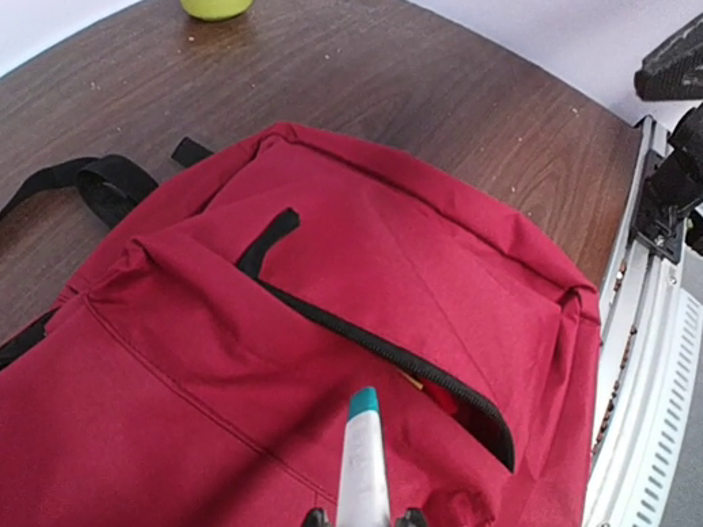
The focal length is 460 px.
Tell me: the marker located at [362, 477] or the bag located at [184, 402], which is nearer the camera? The marker
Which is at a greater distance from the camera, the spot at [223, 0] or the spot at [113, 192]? The spot at [223, 0]
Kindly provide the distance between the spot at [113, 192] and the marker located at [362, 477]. 0.299 m
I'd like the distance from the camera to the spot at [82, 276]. 0.271 m
